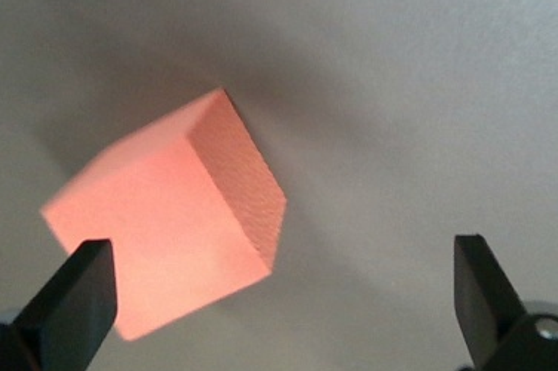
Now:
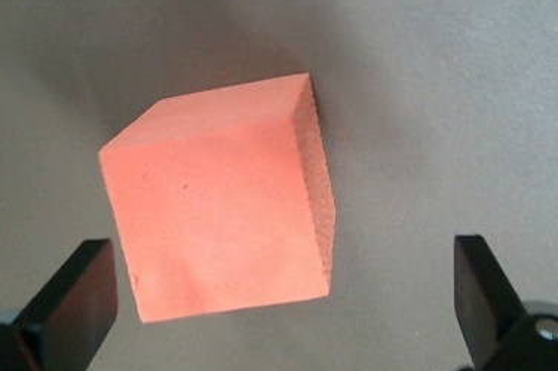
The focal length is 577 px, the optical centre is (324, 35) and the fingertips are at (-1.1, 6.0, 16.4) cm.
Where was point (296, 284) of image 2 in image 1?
[238, 272]
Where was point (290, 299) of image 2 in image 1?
[235, 287]
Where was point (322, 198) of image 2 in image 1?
[256, 192]
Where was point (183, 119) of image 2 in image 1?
[117, 161]
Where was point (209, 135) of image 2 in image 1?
[137, 169]
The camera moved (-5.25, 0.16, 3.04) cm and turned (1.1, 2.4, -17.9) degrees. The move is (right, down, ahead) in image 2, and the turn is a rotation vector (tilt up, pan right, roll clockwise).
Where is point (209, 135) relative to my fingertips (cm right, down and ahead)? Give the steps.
Same point in image 1: (137, 169)
Lens distortion: small
Corrected for the turn = (137, 169) rotated by (-1.1, -2.4, 17.9) degrees = (75, 114)
Shift in x = 75 - 209 = -134 px
Pixels from centre = 75 - 324 = -249 px
Depth = (focal length · move right - pixels from centre · move ahead) / shift = (577 · (-5.25) - (-249) · 3.04) / (-134) = (-3029.25 - (-756.96)) / (-134) = -2272.29 / (-134) = 17.0 cm
Right of the camera = (x - centre x) · depth / focal length = (209 - 324) · 17.0 / 577 = -3.4 cm
Down from the camera = (y - centre y) · depth / focal length = (135 - 35) · 17.0 / 577 = 2.9 cm
From the fingertips = (right, down, depth) - fingertips = (-3.4, 2.9, 17.0) - (-1.1, 6.0, 16.4) = (-2.3, -3.1, 0.6) cm
Between the fingers? no
